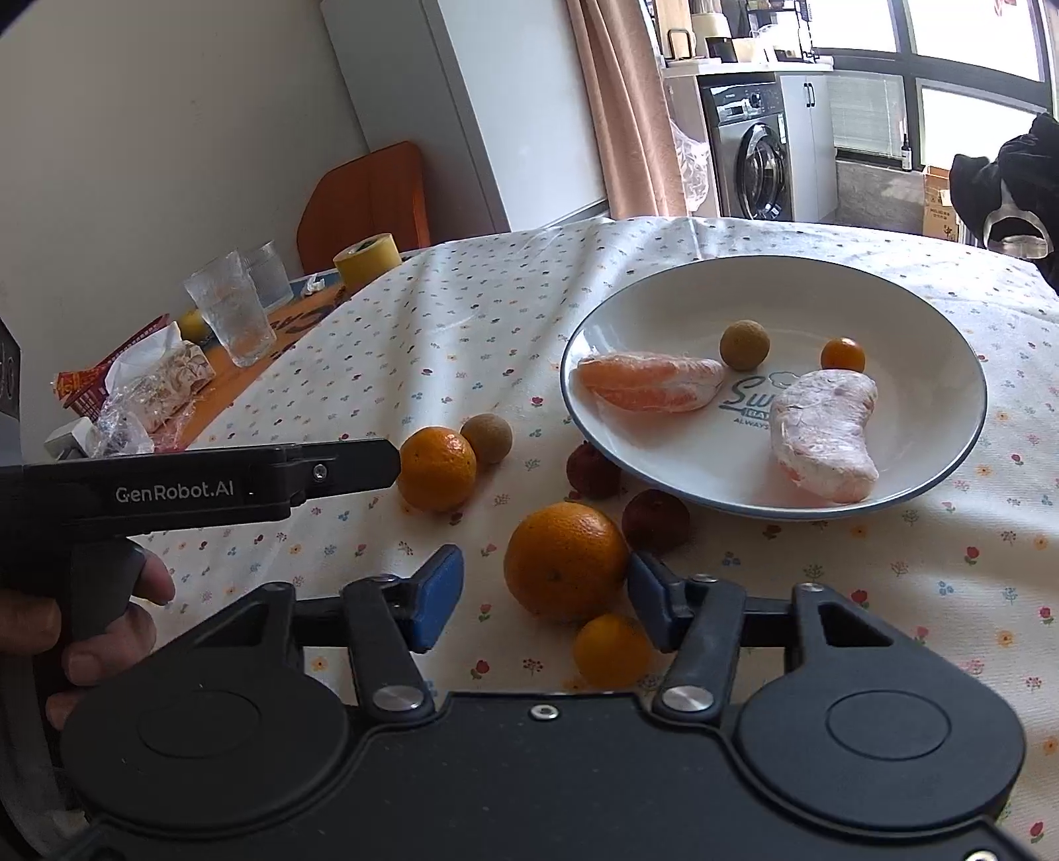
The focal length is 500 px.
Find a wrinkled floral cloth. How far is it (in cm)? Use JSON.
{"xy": [464, 330], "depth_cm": 37.5}
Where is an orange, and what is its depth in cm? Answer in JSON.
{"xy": [439, 467], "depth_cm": 21.2}
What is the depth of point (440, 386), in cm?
30.7
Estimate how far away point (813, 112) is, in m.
1.675
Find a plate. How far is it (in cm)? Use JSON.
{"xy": [711, 455], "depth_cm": 20.7}
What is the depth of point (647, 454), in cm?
20.6
